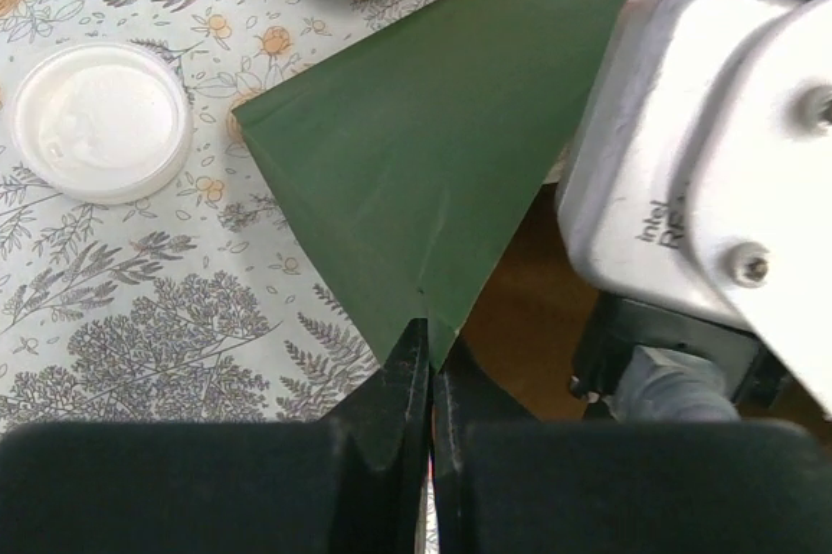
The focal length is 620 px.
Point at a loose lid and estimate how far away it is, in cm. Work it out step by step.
Location: (101, 121)
Endpoints: (98, 42), (98, 203)
Apparent size = 203 - 42 = 161 px
True size ≈ 9.2 cm
Depth = focal length * true size / apparent size = 620 * 9.2 / 161 = 35.4 cm
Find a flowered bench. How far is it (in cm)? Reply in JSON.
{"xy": [5, 327], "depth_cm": 34.2}
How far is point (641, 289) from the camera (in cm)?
8.1
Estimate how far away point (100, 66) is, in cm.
34.8
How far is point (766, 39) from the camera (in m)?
0.070
